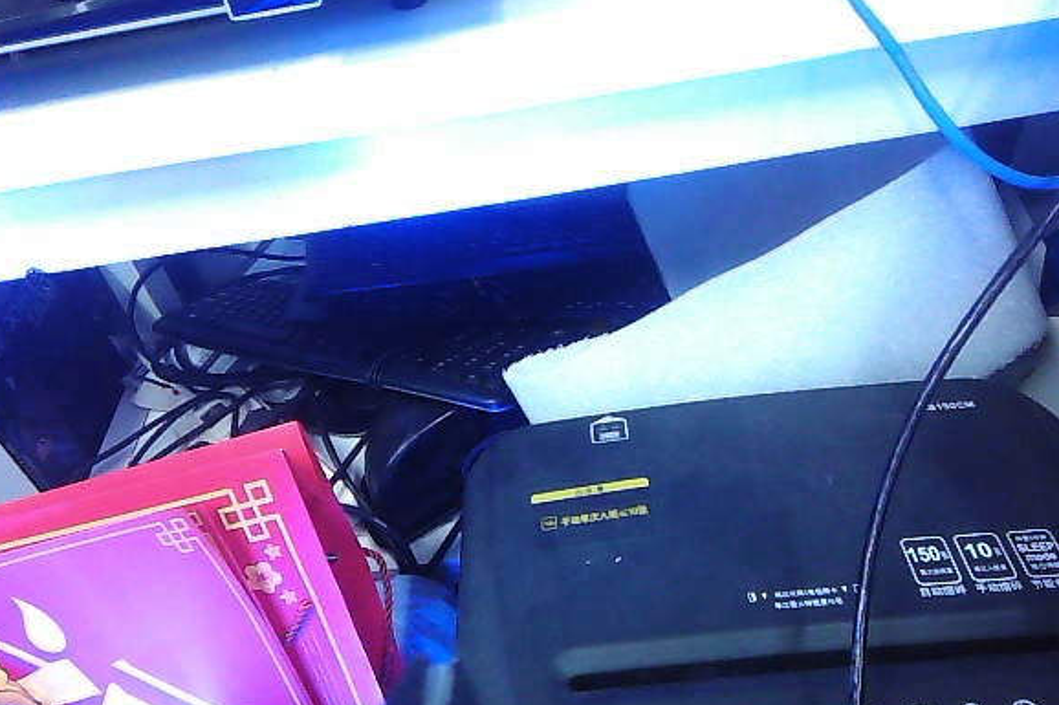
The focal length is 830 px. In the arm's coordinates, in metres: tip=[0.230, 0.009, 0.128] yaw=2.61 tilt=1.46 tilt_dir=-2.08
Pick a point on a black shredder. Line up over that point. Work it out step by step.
Black shredder: pixel (779, 586)
Where the gripper would land: below the image
Offset right in the image ≈ 0.088 m
Offset up in the image ≈ 0.191 m
Image right, in the arm's axes = (cos(yaw), sin(yaw)) = (cos(2.61), sin(2.61)) = (-0.862, 0.507)
Image up, in the arm's axes = (-sin(yaw), cos(yaw)) = (-0.507, -0.862)
Move = offset right × image right + offset up × image up = 0.088 × (-0.862, 0.507) + 0.191 × (-0.507, -0.862) = (-0.173, -0.120) m
New position = tip + move = (0.230, 0.009) + (-0.173, -0.120) = (0.057, -0.111) m
Distance to move = √((-0.173)² + (-0.120)²) = 0.211 m
Lined up already (within 0.02 m)? 0.211 ≥ 0.02, so no
